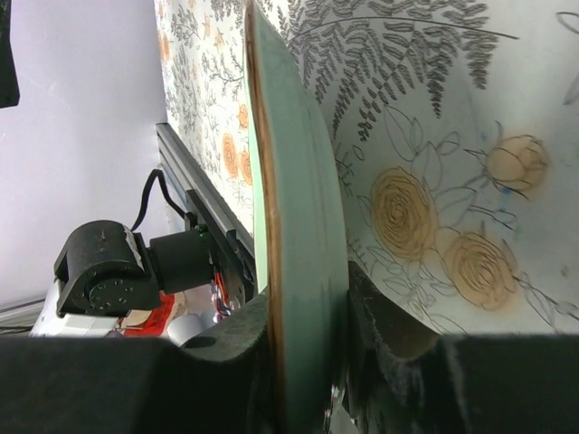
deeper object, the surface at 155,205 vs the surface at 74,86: The surface at 155,205
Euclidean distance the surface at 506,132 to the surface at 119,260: 33.3 cm
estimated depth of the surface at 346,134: 18.3 cm
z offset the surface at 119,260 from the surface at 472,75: 24.3 cm
